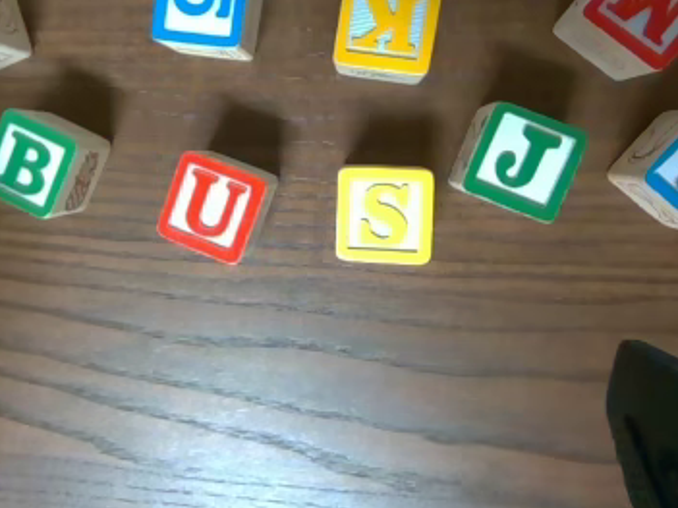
1. If a strip of tape covers one side edge of the picture far enough to hide the green cube at (518, 161) but not the yellow cube at (385, 196), which edge is it on: left or right?
right
2. Imagine showing someone this image flipped left-to-right; which object would they see farther right, the green cube at (518, 161) or the yellow cube at (385, 196)?
the yellow cube
